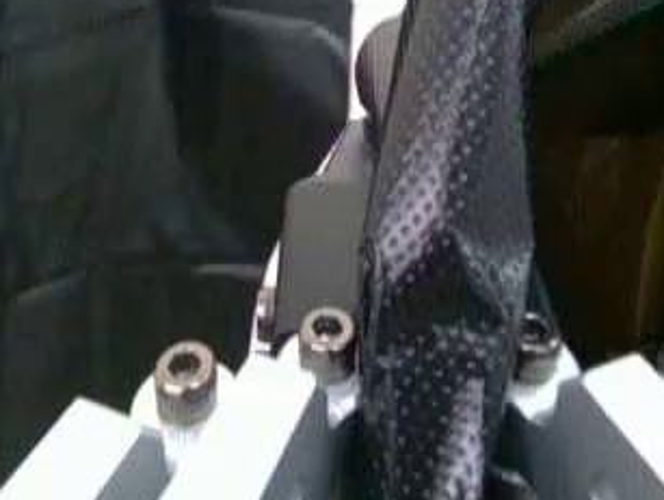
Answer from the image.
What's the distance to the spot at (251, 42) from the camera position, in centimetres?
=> I'd estimate 40.0cm.
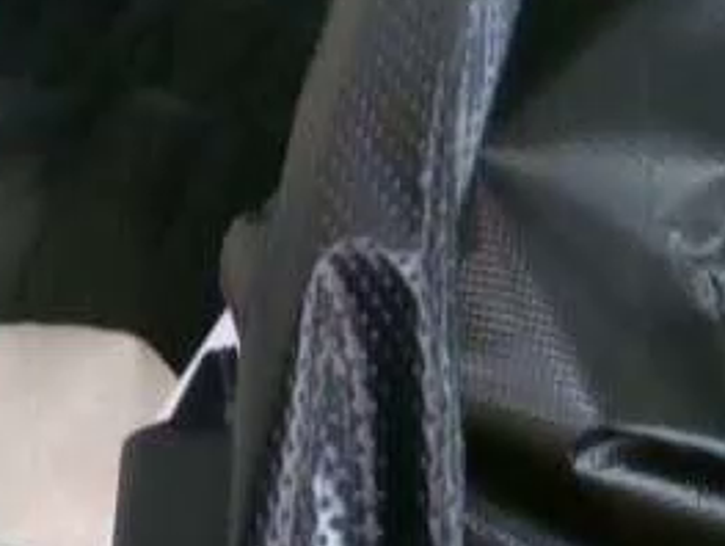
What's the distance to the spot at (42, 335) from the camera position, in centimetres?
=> I'd estimate 44.7cm.
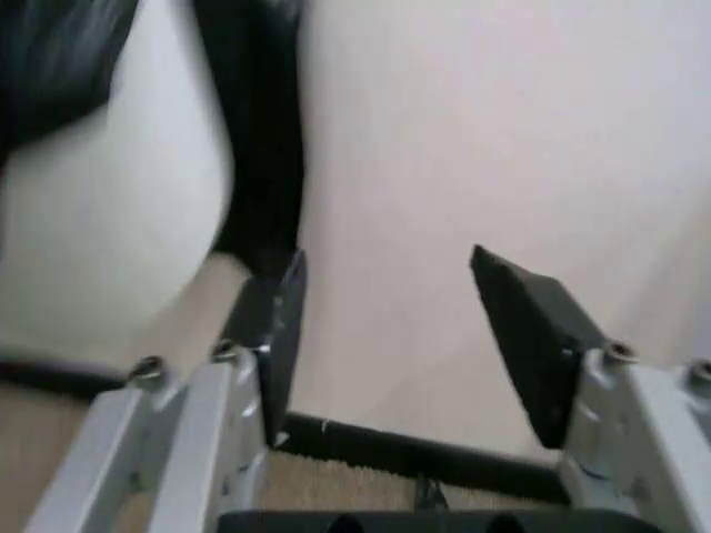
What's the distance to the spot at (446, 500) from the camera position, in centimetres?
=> I'd estimate 48.0cm.
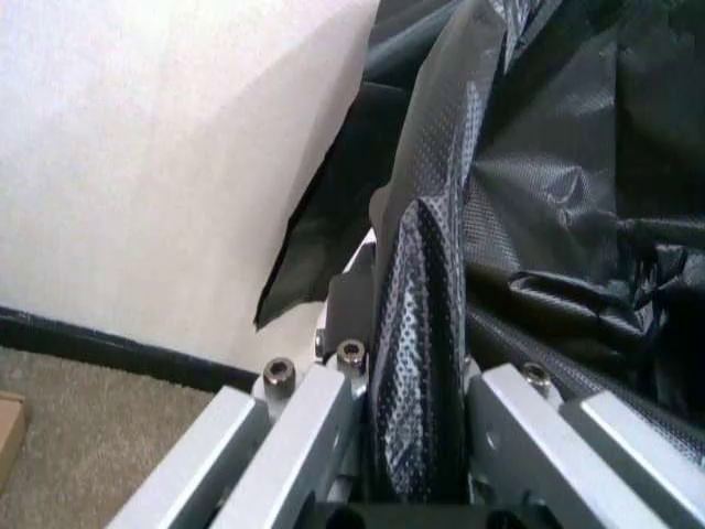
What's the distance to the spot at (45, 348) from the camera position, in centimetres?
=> I'd estimate 43.9cm.
